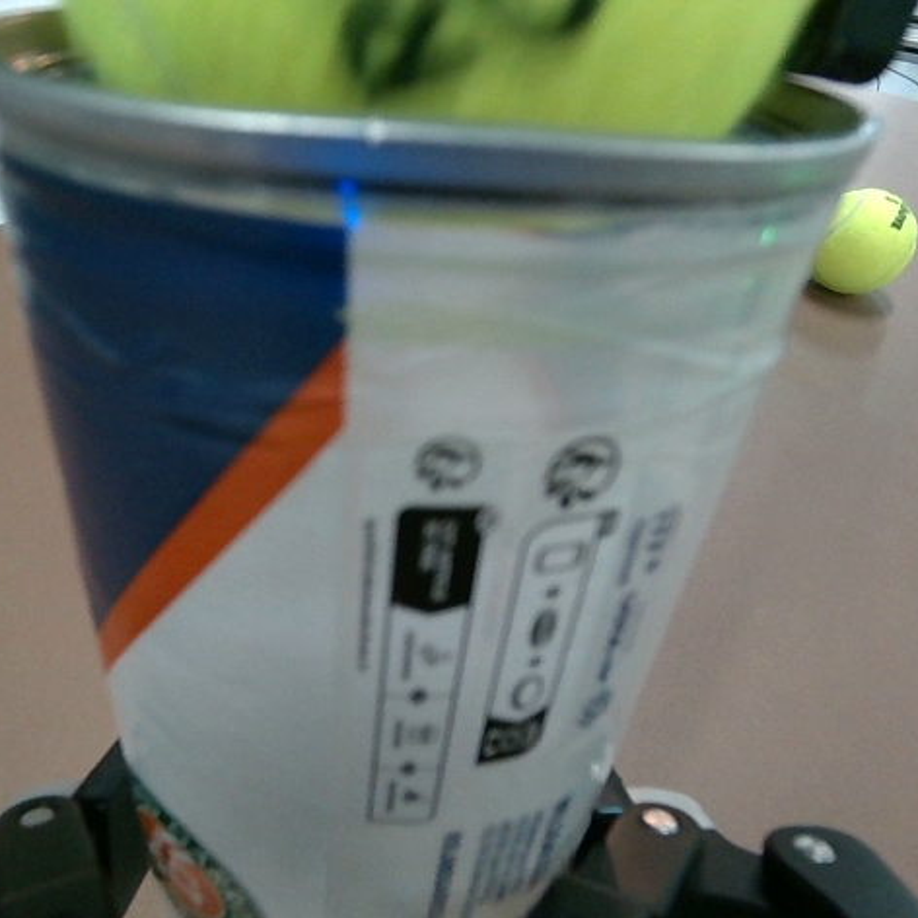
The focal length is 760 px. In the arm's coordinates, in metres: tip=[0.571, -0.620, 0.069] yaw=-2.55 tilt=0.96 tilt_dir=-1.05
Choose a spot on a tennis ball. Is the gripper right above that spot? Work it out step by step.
Tennis ball: pixel (444, 59)
Going straight down, the gripper lands at: (352, 889)
Offset right in the image ~ 0.001 m
Offset up in the image ~ -0.016 m (measured parallel to the ground, though from here the point appears above the landing spot)
Image right, in the arm's axes = (cos(yaw), sin(yaw)) = (cos(-2.55), sin(-2.55)) = (-0.830, -0.558)
Image up, in the arm's axes = (-sin(yaw), cos(yaw)) = (0.558, -0.830)
Move = offset right * image right + offset up * image up = 0.001 * (-0.830, -0.558) + (-0.016) * (0.558, -0.830) = (-0.010, 0.013) m
Target = tip + move = (0.571, -0.620) + (-0.010, 0.013) = (0.561, -0.607) m
Distance to move = sqrt((-0.010)**2 + 0.013**2) = 0.016 m
Lined up (within 0.02 m)? 0.016 < 0.02, so yes
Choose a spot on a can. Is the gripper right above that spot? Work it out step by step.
Can: pixel (405, 528)
Going straight down, the gripper lands at: (352, 889)
Offset right in the image ~ 0.000 m
Offset up in the image ~ -0.039 m (measured parallel to the ground, though from here the point appears above the landing spot)
Image right, in the arm's axes = (cos(yaw), sin(yaw)) = (cos(-2.55), sin(-2.55)) = (-0.830, -0.558)
Image up, in the arm's axes = (-sin(yaw), cos(yaw)) = (0.558, -0.830)
Move = offset right * image right + offset up * image up = 0.000 * (-0.830, -0.558) + (-0.039) * (0.558, -0.830) = (-0.022, 0.032) m
Target = tip + move = (0.571, -0.620) + (-0.022, 0.032) = (0.549, -0.588) m
Distance to move = sqrt((-0.022)**2 + 0.032**2) = 0.039 m
Lined up (within 0.02 m)? 0.039 >= 0.02, so no
